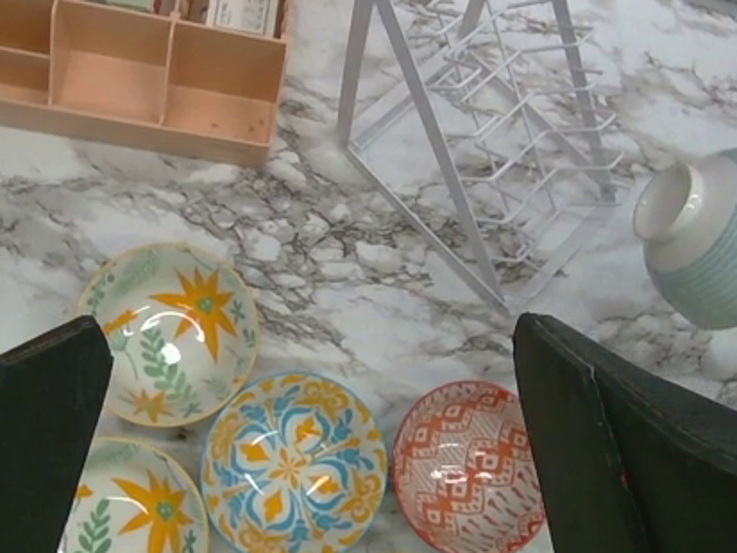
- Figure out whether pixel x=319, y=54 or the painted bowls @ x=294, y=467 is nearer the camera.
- The nearer one is the painted bowls @ x=294, y=467.
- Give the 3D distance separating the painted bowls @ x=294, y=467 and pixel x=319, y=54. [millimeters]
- I'd say 345 millimeters.
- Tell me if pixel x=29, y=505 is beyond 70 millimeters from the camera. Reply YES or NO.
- YES.
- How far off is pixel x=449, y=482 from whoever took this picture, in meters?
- About 0.523 meters from the camera.
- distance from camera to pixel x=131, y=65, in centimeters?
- Roughly 52.8 centimeters.
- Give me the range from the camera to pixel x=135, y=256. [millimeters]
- The depth is 466 millimeters.
